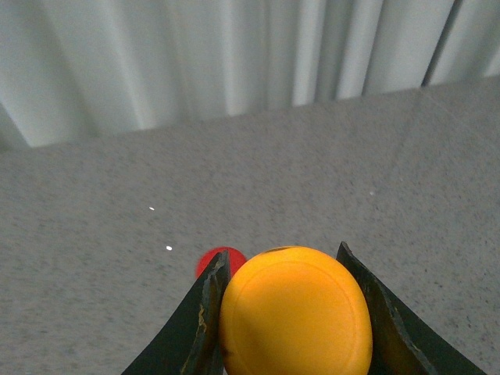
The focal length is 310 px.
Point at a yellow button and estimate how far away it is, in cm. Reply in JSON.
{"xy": [295, 318], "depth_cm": 7.4}
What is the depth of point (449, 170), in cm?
40.6
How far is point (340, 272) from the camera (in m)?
0.08
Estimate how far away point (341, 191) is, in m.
0.38
